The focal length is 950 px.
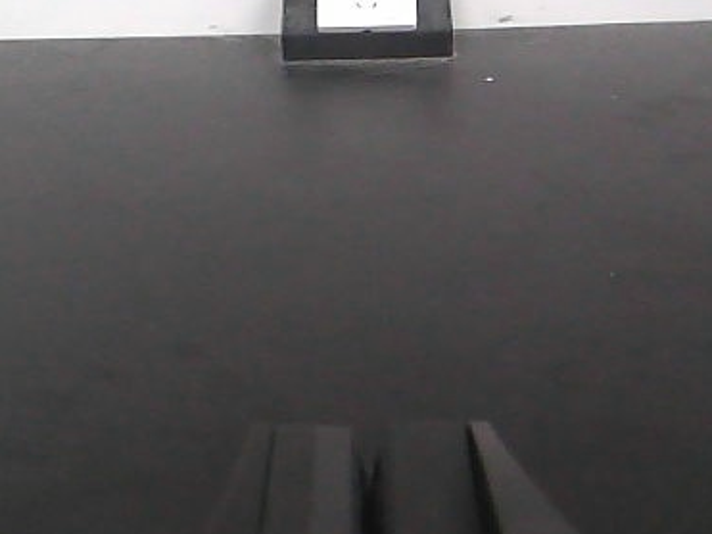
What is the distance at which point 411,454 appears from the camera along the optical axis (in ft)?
0.35

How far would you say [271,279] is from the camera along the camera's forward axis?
0.47m

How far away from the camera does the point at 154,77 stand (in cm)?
72.9

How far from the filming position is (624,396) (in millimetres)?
380

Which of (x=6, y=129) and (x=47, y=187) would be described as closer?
(x=47, y=187)

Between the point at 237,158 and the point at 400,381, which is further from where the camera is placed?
the point at 237,158

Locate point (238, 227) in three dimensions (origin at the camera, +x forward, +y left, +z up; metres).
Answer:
(0.514, 0.063, 0.021)

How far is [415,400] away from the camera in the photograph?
1.254 ft

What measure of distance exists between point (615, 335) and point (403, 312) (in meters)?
0.09

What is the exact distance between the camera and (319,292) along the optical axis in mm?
454

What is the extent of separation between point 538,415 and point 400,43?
492 mm

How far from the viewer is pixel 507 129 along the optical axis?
24.62 inches

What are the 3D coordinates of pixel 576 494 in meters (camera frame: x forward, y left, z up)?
(0.334, -0.077, -0.079)

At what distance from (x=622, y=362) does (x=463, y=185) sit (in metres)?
0.18

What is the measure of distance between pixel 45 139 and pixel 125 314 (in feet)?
0.79

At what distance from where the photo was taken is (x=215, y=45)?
2.594 ft

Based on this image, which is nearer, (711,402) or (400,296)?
(711,402)
